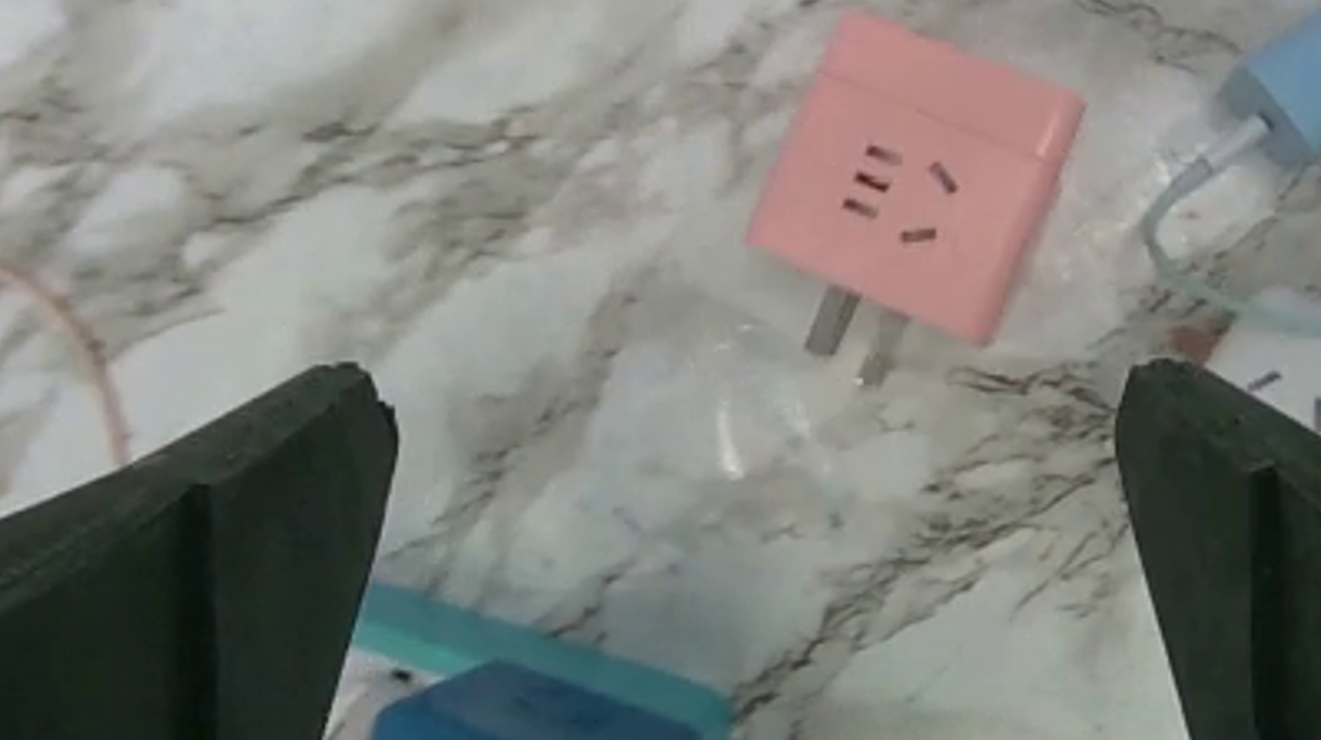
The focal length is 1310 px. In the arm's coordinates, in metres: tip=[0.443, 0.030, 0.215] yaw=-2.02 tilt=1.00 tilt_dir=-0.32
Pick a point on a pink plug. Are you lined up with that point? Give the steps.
Pink plug: pixel (911, 187)
Spot straight below the gripper: (933, 389)
Error right in the image ≈ 0.003 m
Error up in the image ≈ 0.044 m
Image right, in the arm's axes = (cos(yaw), sin(yaw)) = (cos(-2.02), sin(-2.02)) = (-0.434, -0.901)
Image up, in the arm's axes = (-sin(yaw), cos(yaw)) = (0.901, -0.434)
Move = error right × image right + error up × image up = 0.003 × (-0.434, -0.901) + 0.044 × (0.901, -0.434) = (0.038, -0.022) m
New position = tip + move = (0.443, 0.030) + (0.038, -0.022) = (0.481, 0.008) m
Distance to move = √(0.038² + (-0.022)²) = 0.044 m
Lined up (within 0.02 m)? 0.044 ≥ 0.02, so no
